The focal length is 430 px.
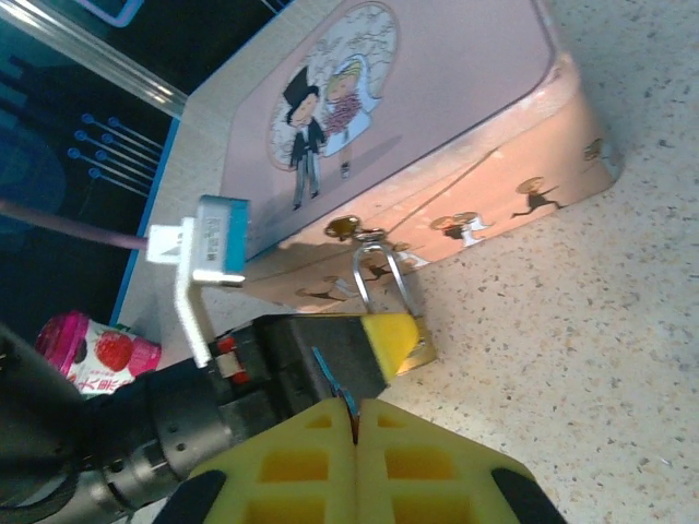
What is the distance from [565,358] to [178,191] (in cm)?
62.5

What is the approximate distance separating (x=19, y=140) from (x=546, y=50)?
0.800 m

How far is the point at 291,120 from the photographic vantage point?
287 mm

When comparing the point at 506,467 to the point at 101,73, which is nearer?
the point at 506,467

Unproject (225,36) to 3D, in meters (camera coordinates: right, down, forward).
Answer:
(-0.216, -0.396, 0.730)

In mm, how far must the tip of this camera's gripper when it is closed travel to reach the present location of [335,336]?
104

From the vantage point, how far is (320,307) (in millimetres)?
311

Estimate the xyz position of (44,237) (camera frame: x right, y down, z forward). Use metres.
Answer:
(-0.493, -0.047, 0.680)

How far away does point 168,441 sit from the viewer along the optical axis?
0.594 ft

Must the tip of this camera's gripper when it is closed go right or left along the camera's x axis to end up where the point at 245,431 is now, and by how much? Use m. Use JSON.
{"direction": "left", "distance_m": 0.043}

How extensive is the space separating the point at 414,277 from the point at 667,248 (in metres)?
0.137

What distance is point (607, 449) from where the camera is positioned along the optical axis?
6.94 inches

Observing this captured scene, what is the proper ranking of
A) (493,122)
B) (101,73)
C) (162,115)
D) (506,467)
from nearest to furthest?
(506,467), (493,122), (101,73), (162,115)

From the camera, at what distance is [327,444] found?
2.82 inches

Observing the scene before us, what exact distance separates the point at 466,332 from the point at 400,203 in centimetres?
8.5

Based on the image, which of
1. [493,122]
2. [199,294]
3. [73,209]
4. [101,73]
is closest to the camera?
[493,122]

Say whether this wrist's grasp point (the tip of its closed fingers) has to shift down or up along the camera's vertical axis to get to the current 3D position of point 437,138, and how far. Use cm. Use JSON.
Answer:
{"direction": "up", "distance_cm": 9.0}

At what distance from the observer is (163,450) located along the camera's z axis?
0.180m

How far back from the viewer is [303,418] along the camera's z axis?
3.20 inches

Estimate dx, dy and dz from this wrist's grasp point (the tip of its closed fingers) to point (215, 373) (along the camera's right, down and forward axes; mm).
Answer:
(-56, 9, 79)

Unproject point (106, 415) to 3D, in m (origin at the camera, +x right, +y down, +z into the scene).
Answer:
(-0.106, 0.065, 0.184)

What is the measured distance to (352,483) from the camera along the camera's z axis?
0.061 metres

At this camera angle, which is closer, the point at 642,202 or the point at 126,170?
the point at 642,202

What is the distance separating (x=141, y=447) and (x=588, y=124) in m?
0.231

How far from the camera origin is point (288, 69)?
317mm

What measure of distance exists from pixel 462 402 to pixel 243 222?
147 mm

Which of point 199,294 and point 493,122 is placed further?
point 199,294
